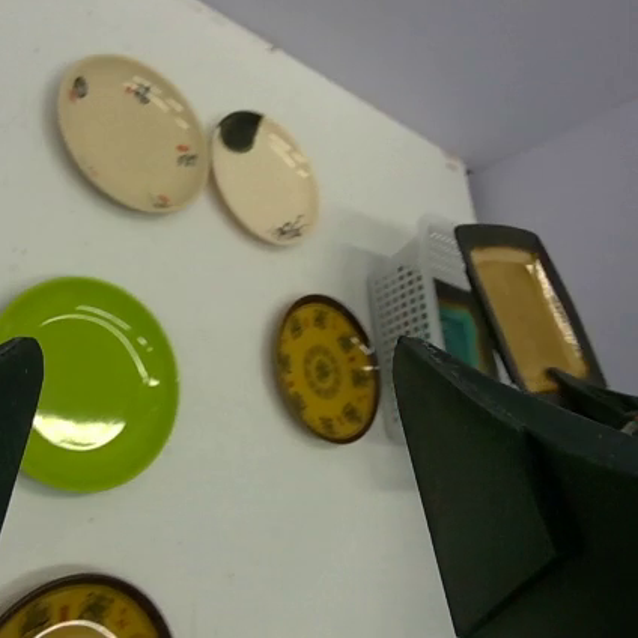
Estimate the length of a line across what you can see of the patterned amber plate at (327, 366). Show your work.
Actual size ≈ 14.4 cm
Edges: (319, 296), (334, 441)
Size in the image = √((334 - 319)² + (441 - 296)²) = 146 px
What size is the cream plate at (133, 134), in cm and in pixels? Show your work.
Actual size ≈ 14.8 cm
Edges: (75, 63), (188, 202)
Size in the image = √((188 - 75)² + (202 - 63)²) = 179 px
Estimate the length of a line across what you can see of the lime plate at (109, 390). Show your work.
Actual size ≈ 14.8 cm
Edges: (59, 279), (118, 485)
Size in the image = √((118 - 59)² + (485 - 279)²) = 214 px
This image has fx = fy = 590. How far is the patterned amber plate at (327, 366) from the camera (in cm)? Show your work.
Distance from the camera = focal length · actual size / size in the image = 590 · 14.4 / 146 = 58.2 cm
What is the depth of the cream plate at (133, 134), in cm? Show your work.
Distance from the camera = focal length · actual size / size in the image = 590 · 14.8 / 179 = 48.8 cm
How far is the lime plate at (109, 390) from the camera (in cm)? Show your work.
Distance from the camera = focal length · actual size / size in the image = 590 · 14.8 / 214 = 40.8 cm
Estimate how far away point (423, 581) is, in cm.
60.0
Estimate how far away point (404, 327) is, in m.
0.61
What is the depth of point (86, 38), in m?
0.51
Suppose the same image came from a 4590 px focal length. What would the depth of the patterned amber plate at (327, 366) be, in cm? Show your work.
Distance from the camera = focal length · actual size / size in the image = 4590 · 14.4 / 146 = 452.7 cm
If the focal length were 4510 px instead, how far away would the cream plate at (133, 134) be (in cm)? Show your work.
Distance from the camera = focal length · actual size / size in the image = 4510 · 14.8 / 179 = 372.9 cm
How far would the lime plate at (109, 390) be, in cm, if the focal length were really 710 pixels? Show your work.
Distance from the camera = focal length · actual size / size in the image = 710 · 14.8 / 214 = 49.1 cm
